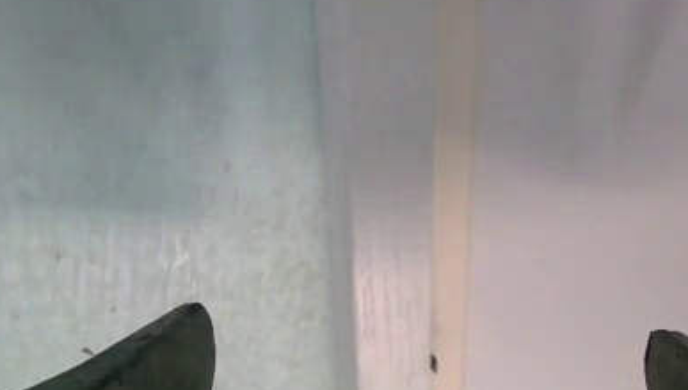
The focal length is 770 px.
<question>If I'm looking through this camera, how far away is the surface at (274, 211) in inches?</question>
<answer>7.1 in</answer>
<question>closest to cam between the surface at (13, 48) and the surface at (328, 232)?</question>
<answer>The surface at (13, 48)</answer>
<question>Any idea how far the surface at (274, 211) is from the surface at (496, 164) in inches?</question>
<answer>2.1 in</answer>
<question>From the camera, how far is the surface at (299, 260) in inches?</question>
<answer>7.3 in</answer>
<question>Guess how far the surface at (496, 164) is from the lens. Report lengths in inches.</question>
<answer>6.9 in</answer>
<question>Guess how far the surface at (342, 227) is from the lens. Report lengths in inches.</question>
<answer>6.9 in</answer>
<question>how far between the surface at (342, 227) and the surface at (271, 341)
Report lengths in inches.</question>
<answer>1.5 in</answer>
